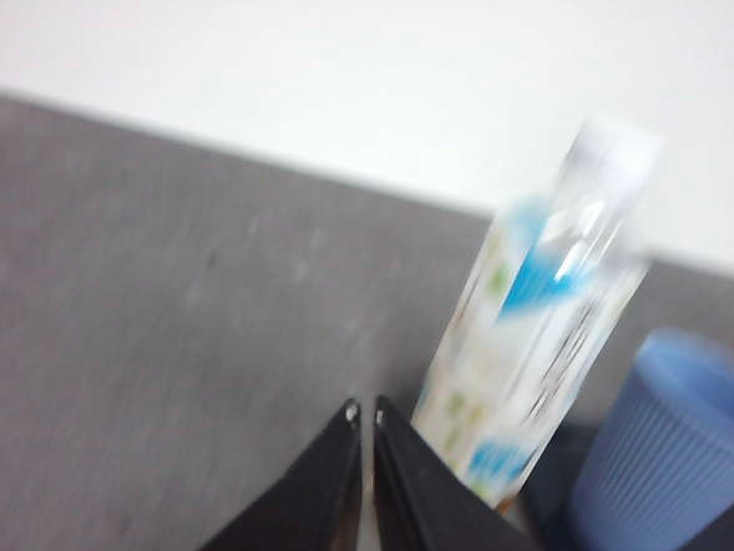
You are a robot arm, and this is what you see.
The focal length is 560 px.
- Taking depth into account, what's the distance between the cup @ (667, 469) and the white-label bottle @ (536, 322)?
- 13.3cm
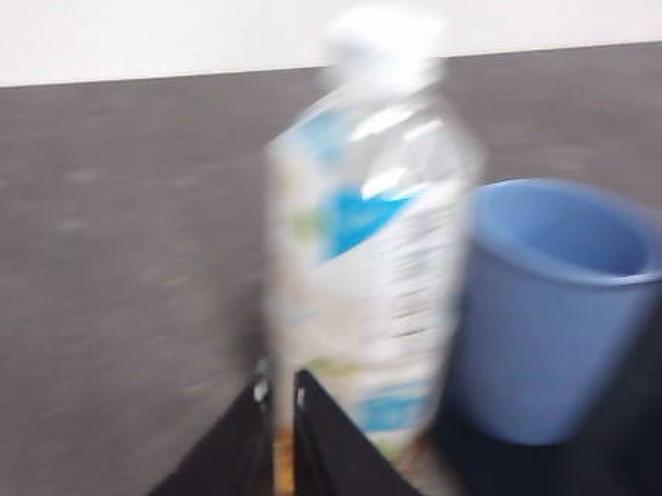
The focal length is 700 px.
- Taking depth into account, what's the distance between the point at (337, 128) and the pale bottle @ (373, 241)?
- 3.7cm
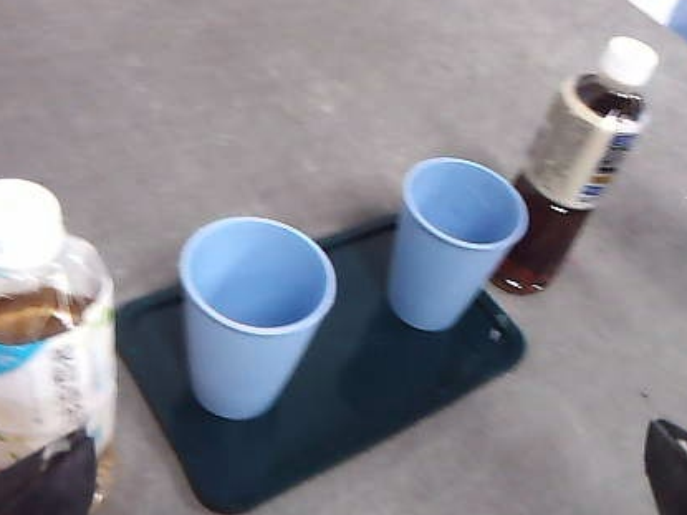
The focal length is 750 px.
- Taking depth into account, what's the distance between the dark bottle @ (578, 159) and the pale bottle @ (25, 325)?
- 37.4cm
